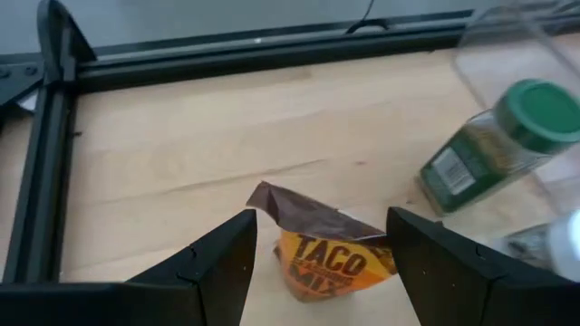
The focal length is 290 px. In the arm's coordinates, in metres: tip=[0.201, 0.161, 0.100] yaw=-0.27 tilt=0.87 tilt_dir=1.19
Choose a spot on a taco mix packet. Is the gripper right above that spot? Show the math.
Taco mix packet: pixel (331, 249)
Going straight down, the gripper lands at: (285, 270)
Gap right in the picture ~ 0.003 m
Gap up in the picture ~ -0.012 m (as if seen from straight overhead; perspective puts the point's pixel above the landing spot)
Picture right, in the arm's axes = (cos(yaw), sin(yaw)) = (cos(-0.27), sin(-0.27)) = (0.964, -0.267)
Picture up, in the arm's axes = (-sin(yaw), cos(yaw)) = (0.267, 0.964)
Move = gap right * picture right + gap up * picture up = 0.003 * (0.964, -0.267) + (-0.012) * (0.267, 0.964) = (0.000, -0.012) m
Target = tip + move = (0.201, 0.161) + (0.000, -0.012) = (0.201, 0.149) m
Distance to move = sqrt(0.000**2 + (-0.012)**2) = 0.012 m
Lined up (within 0.02 m)? 0.012 < 0.02, so yes
